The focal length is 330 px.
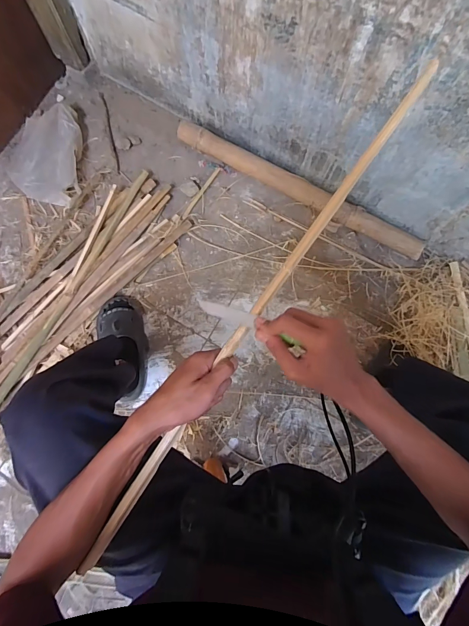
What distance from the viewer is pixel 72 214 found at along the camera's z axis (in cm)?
105.2

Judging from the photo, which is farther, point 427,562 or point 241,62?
point 241,62

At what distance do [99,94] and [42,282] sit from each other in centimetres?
71.1

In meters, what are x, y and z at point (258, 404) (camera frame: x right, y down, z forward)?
(0.070, 0.268, 0.976)

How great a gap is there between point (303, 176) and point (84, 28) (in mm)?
818

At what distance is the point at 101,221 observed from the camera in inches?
40.54

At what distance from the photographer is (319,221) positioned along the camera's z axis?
1.375 ft

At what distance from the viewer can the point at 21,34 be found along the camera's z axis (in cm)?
100.5

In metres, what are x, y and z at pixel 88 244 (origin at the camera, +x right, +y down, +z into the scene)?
(-0.446, -0.207, 1.012)

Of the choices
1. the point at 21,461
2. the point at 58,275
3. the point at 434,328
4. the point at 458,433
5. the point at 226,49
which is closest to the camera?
the point at 21,461

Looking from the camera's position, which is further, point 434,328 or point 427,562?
point 434,328

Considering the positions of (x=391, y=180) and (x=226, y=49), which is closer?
(x=226, y=49)

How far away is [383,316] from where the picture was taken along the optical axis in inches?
39.60

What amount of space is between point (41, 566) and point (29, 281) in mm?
842

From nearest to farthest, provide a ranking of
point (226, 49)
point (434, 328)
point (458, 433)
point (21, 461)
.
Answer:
point (21, 461), point (458, 433), point (226, 49), point (434, 328)

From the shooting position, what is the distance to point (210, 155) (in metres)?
1.12

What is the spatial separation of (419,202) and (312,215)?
30.5cm

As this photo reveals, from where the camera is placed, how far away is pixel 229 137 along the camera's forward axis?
110.8cm

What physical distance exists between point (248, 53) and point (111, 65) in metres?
0.60

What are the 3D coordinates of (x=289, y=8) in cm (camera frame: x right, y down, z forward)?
(11.0, -60.7, 66.4)

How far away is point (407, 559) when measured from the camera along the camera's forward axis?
0.50 metres

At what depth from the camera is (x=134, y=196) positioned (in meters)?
1.05

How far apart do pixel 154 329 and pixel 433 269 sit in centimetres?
87.3
